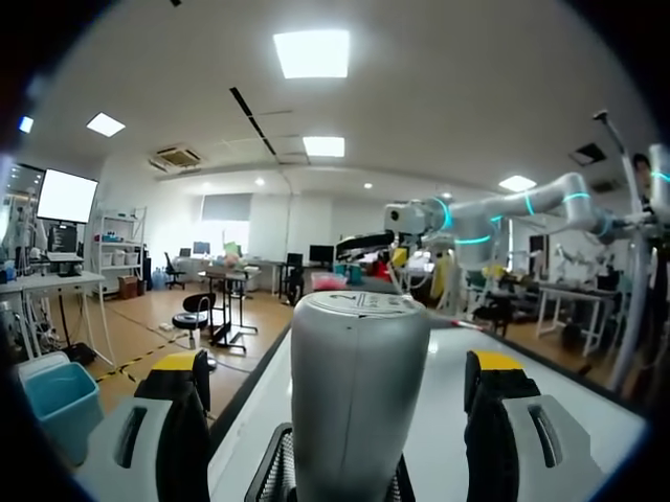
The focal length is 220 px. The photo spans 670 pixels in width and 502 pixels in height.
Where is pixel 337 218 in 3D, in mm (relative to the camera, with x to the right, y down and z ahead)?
(-58, -901, 4851)

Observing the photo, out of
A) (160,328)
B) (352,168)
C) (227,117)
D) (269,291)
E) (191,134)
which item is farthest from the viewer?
(269,291)

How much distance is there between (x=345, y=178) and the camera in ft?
13.719

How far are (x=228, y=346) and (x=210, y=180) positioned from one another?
149.29 inches

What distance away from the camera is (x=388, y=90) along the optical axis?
5.617 feet

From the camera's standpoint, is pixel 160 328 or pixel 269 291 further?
pixel 269 291

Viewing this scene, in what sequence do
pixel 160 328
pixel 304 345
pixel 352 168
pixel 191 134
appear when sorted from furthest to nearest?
pixel 352 168
pixel 191 134
pixel 160 328
pixel 304 345

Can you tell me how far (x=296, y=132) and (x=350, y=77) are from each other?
1.288 m

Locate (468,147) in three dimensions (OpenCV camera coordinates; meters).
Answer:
(1.851, -1.603, 2.521)

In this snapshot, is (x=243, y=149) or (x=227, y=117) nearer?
(x=227, y=117)

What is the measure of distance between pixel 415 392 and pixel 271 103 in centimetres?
272.1

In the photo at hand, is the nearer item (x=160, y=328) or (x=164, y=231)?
(x=160, y=328)

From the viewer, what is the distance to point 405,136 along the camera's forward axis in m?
2.605

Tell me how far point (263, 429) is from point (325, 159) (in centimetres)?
393.8

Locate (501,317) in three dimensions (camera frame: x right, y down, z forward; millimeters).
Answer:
(1802, 655, 1930)

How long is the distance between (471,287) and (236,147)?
3946mm

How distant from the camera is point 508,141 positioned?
2.015 metres

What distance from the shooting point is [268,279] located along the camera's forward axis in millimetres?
4889

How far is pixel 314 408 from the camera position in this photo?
0.188ft

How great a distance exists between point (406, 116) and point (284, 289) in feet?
13.485

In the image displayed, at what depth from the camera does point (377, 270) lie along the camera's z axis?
4.404 meters

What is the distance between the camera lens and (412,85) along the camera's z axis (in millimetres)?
1564

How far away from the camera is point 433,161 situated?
10.543ft
